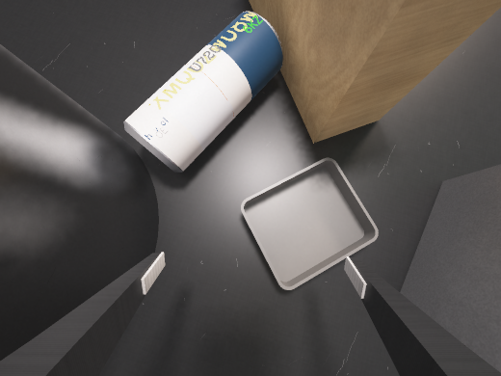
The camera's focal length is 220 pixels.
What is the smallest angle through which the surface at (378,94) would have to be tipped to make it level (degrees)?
90°
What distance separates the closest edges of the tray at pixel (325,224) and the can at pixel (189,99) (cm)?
5.1 centimetres
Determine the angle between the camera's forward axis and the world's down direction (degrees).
12°
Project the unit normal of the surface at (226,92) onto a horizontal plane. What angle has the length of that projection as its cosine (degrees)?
43°
